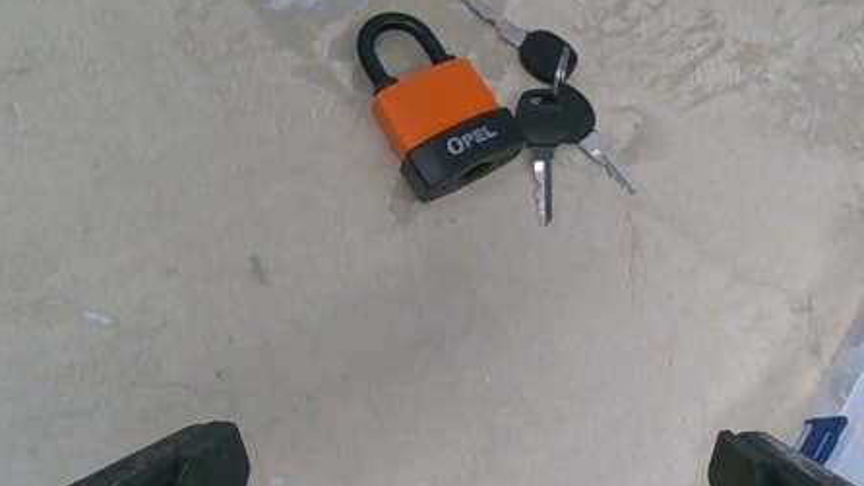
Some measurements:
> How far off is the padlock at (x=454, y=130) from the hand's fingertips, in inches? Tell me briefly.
The separation between the fingertips and the padlock at (x=454, y=130) measures 7.1in.
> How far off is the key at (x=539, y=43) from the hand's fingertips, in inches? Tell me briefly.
The separation between the fingertips and the key at (x=539, y=43) measures 9.4in.
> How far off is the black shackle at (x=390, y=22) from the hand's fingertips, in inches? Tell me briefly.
The separation between the fingertips and the black shackle at (x=390, y=22) measures 8.8in.
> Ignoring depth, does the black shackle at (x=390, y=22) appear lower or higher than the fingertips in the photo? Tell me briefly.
In the photo, the black shackle at (x=390, y=22) appears higher than the fingertips.
